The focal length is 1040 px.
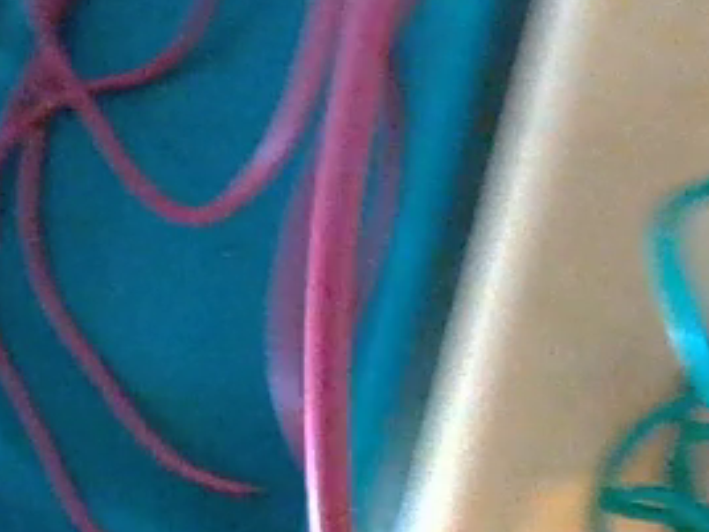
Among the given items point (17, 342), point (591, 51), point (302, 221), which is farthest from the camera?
point (17, 342)

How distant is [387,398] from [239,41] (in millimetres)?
116

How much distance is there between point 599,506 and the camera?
171 millimetres

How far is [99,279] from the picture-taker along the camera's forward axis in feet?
0.791

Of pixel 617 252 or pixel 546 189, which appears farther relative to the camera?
pixel 617 252

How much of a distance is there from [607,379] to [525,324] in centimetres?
3.3

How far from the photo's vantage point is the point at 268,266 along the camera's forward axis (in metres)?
0.220

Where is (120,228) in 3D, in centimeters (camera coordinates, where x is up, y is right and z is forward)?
(0.8, -5.4, 23.9)

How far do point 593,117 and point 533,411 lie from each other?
40mm

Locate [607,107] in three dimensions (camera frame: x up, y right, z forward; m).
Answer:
(0.021, 0.033, 0.136)

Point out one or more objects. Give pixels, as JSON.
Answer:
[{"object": "red cable", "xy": [353, 176]}, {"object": "green cable", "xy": [662, 284]}]

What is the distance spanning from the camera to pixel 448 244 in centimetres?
13.6

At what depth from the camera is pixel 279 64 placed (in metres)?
0.222

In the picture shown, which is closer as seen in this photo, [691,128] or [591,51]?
[591,51]

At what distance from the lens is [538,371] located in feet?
0.461

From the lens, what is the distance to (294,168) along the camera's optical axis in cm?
21.9

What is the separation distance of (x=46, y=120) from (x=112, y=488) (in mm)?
89

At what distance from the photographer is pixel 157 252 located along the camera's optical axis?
23.4 cm
